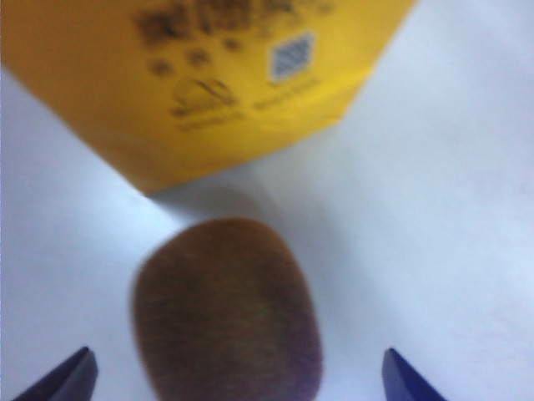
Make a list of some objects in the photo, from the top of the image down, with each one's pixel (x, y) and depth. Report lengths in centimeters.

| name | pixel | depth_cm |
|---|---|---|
| yellow box | [168, 93] | 8.7 |
| brown oval object | [224, 311] | 11.0 |

